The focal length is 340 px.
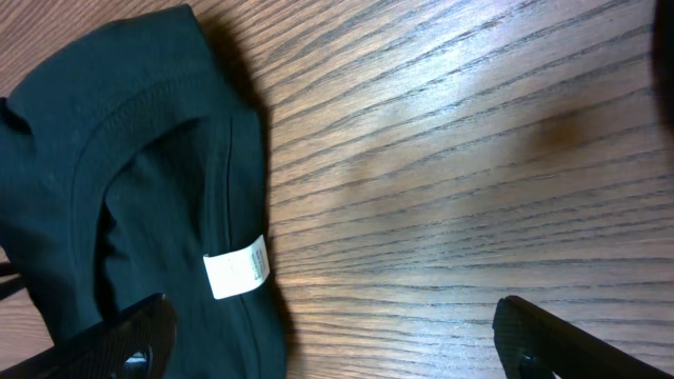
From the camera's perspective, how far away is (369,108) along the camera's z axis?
153 mm

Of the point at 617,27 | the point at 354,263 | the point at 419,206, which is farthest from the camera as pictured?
the point at 354,263

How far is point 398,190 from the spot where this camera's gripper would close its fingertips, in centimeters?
7.8

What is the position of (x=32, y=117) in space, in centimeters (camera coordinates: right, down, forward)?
(-16.3, -3.8, 18.3)

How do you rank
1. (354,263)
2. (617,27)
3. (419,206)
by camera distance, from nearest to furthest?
(617,27) < (419,206) < (354,263)

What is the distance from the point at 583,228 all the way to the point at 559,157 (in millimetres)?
30

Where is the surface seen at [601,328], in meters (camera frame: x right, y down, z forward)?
(0.110, 0.058, 0.138)

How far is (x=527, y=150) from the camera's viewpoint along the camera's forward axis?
0.13 metres

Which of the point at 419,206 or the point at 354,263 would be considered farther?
the point at 354,263

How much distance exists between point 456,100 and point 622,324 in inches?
4.38

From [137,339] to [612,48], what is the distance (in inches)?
6.48

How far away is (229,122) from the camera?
6.61 inches

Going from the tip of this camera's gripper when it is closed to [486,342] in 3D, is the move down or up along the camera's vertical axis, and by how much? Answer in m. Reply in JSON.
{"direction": "down", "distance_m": 0.038}

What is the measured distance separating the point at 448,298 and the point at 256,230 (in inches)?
4.07

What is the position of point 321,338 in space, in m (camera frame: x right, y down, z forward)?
(-0.007, 0.089, 0.202)

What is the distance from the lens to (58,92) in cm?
17.3

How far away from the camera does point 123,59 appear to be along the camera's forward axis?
0.521 feet

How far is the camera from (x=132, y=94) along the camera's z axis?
6.45 inches

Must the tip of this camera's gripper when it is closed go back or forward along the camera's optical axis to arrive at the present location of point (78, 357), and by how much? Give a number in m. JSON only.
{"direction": "back", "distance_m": 0.034}

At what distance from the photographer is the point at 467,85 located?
135 millimetres

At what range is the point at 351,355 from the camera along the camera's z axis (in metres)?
0.20

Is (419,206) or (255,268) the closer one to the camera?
(419,206)

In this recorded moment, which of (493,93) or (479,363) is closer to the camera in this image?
(493,93)

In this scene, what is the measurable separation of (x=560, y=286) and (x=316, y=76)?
140 mm

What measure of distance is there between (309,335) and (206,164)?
0.383 ft

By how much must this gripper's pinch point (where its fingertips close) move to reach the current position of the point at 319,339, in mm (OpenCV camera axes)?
(-8, 55, 108)

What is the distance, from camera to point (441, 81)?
13.8 cm
